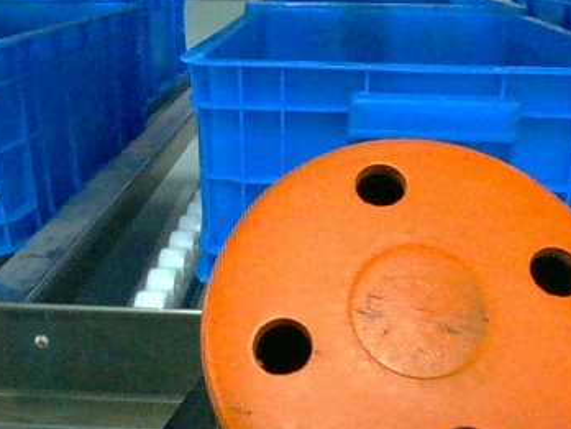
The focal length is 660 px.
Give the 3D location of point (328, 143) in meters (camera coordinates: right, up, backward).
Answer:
(0.027, 0.044, -0.412)

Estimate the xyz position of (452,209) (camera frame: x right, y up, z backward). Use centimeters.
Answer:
(1.7, 0.0, -6.8)

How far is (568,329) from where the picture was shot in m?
0.065

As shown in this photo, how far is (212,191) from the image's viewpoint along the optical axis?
0.443 metres

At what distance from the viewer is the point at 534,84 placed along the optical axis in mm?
391

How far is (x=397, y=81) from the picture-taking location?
0.393 metres

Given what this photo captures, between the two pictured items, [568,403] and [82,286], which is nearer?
[568,403]

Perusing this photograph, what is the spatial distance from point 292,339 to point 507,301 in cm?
2.2

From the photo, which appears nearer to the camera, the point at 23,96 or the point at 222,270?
the point at 222,270

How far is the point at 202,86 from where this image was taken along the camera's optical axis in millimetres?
410

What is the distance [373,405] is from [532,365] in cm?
1.6

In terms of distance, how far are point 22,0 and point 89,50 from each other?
0.269 metres

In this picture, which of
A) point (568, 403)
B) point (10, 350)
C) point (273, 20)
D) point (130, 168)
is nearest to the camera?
point (568, 403)

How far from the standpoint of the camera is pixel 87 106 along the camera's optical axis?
64.8cm

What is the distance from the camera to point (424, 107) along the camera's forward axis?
38.8cm

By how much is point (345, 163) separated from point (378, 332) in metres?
0.019

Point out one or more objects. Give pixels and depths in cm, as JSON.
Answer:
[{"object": "orange cap", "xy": [422, 337], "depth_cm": 6.3}]

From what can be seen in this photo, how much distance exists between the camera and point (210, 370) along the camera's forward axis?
68mm
